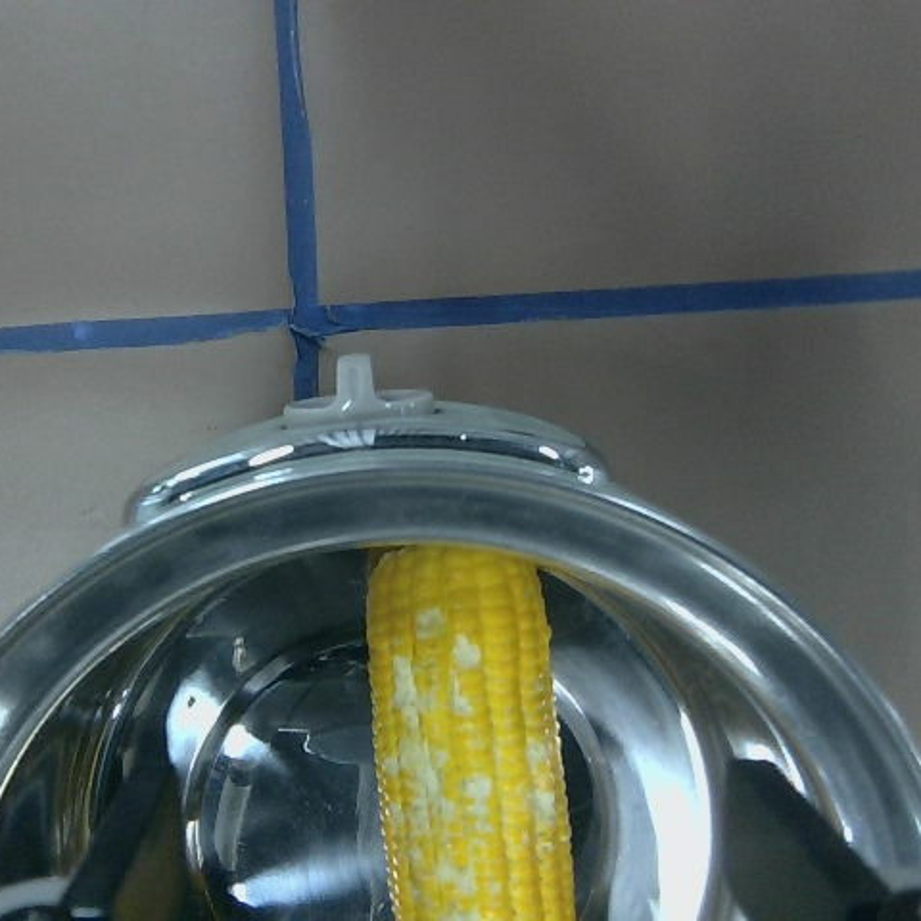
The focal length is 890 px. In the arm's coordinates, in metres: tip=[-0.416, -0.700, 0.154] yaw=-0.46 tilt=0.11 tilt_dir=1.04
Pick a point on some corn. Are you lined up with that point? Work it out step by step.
Corn: pixel (457, 632)
Where the gripper would land: (426, 699)
Gap right in the image ≈ 0.007 m
Gap up in the image ≈ 0.017 m
Image right, in the arm's axes = (cos(yaw), sin(yaw)) = (cos(-0.46), sin(-0.46)) = (0.896, -0.444)
Image up, in the arm's axes = (-sin(yaw), cos(yaw)) = (0.444, 0.896)
Move = gap right × image right + gap up × image up = 0.007 × (0.896, -0.444) + 0.017 × (0.444, 0.896) = (0.014, 0.012) m
Target = tip + move = (-0.416, -0.700) + (0.014, 0.012) = (-0.402, -0.688) m
Length of the move = √(0.014² + 0.012²) = 0.018 m
Lined up (within 0.02 m)? 0.018 < 0.02, so yes
